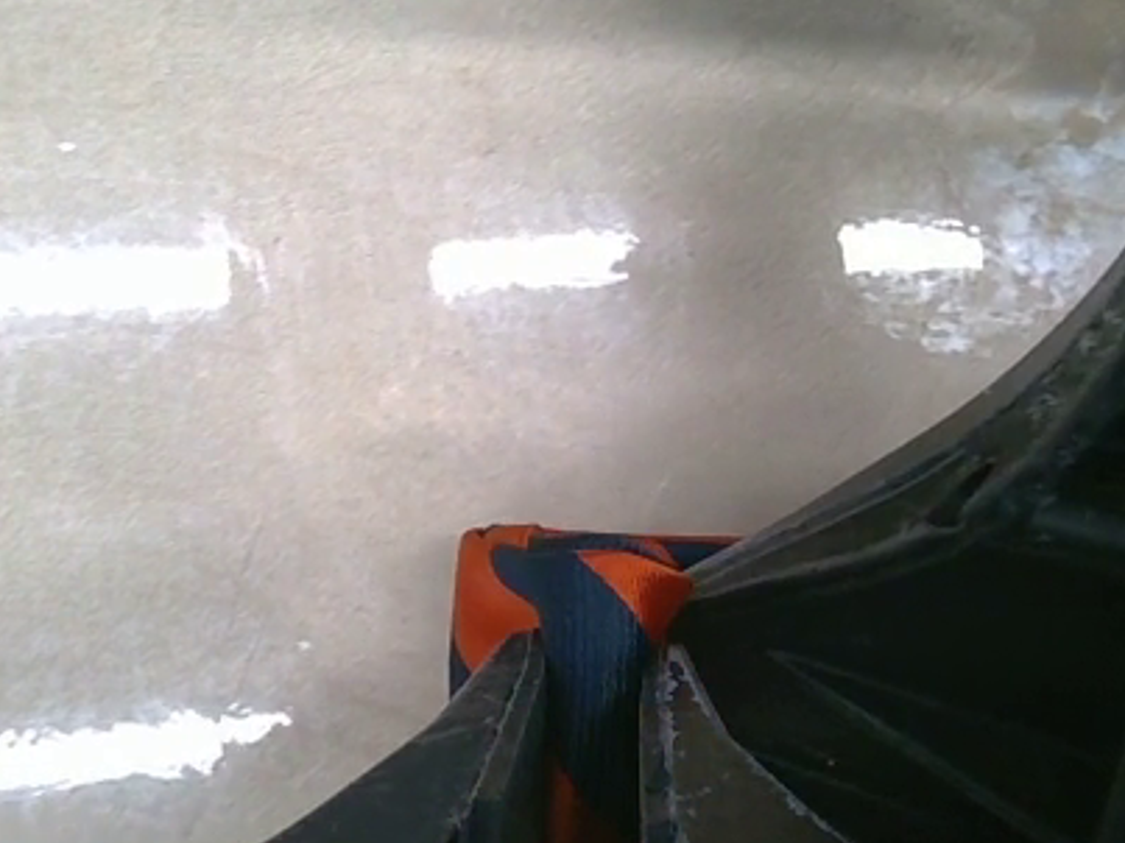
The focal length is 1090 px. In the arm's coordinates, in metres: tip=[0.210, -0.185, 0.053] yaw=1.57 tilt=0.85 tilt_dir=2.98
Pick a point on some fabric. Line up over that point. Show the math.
Fabric: pixel (598, 595)
Spot straight below the gripper: (597, 671)
Gap right in the picture ≈ -0.003 m
Gap up in the picture ≈ 0.012 m
Picture right, in the arm's axes = (cos(yaw), sin(yaw)) = (cos(1.57), sin(1.57)) = (0.001, 1.000)
Picture up, in the arm's axes = (-sin(yaw), cos(yaw)) = (-1.000, 0.001)
Move = gap right × picture right + gap up × picture up = -0.003 × (0.001, 1.000) + 0.012 × (-1.000, 0.001) = (-0.012, -0.003) m
Goal = tip + move = (0.210, -0.185) + (-0.012, -0.003) = (0.198, -0.188) m
Distance to move = √((-0.012)² + (-0.003)²) = 0.012 m
Already lined up (within 0.02 m)? 0.012 < 0.02, so yes
